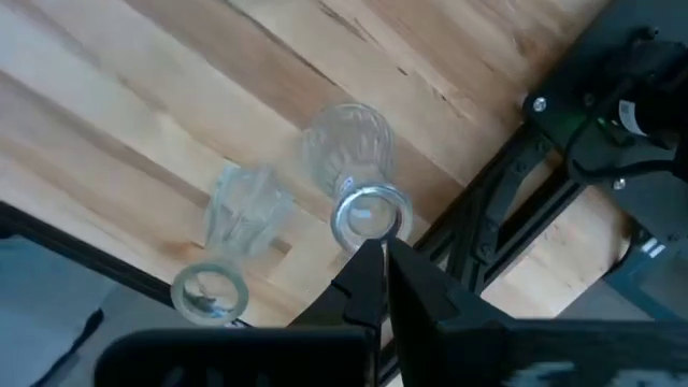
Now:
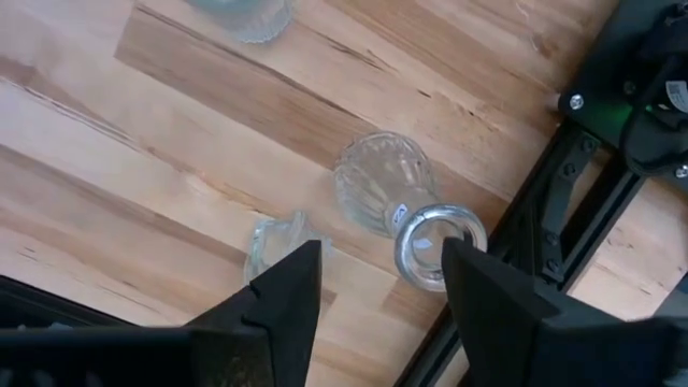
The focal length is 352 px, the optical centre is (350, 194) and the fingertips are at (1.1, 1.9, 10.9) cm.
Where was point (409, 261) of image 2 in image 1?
[343, 227]
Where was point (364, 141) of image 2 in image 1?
[336, 108]
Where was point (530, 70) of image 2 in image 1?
[505, 64]
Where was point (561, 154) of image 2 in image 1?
[517, 151]
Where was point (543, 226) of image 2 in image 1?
[487, 213]
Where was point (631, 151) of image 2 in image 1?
[575, 157]
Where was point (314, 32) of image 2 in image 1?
out of view
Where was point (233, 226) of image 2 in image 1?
[200, 169]
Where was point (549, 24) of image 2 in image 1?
[532, 22]
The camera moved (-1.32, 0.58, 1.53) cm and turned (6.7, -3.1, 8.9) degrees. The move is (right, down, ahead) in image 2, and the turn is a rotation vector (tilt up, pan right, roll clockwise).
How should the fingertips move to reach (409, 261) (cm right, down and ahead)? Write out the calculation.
In image 1: (343, 227)
Lens distortion: small
With the camera's turn undone = (343, 227) rotated by (-6.7, 3.1, -8.9) degrees = (371, 268)
Disparity in x = 371 - 409 = -38 px
Pixels from centre = 371 - 350 = 21 px
Depth = (focal length · move right - pixels from centre · move ahead) / disparity = (352 · (-1.32) - 21 · 1.53) / (-38) = (-464.64 - 32.13) / (-38) = -496.77 / (-38) = 13.1 cm
Right of the camera = (x - centre x) · depth / focal length = (409 - 350) · 13.1 / 352 = 2.2 cm
Down from the camera = (y - centre y) · depth / focal length = (261 - 194) · 13.1 / 352 = 2.5 cm
From the fingertips = (right, down, depth) - fingertips = (2.2, 2.5, 13.1) - (1.1, 1.9, 10.9) = (1.1, 0.6, 2.2) cm
Would closing now pinch that exact spot? no
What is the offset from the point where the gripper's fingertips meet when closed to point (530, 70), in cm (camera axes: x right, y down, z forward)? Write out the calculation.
In image 1: (505, 64)
Lens distortion: small
With the camera's turn undone = (505, 64) rotated by (-6.7, 3.1, -8.9) degrees = (503, 83)
Disparity in x = 503 - 530 = -27 px
Pixels from centre = 503 - 350 = 153 px
Depth = (focal length · move right - pixels from centre · move ahead) / disparity = (352 · (-1.32) - 153 · 1.53) / (-27) = (-464.64 - 234.09) / (-27) = -698.73 / (-27) = 25.9 cm
Right of the camera ≈ 13.4 cm
Down from the camera ≈ -9.2 cm
From the fingertips = (right, down, depth) - fingertips = (13.4, -9.2, 25.9) - (1.1, 1.9, 10.9) = (12.3, -11.1, 15.0) cm
Would closing now pinch that exact spot? no
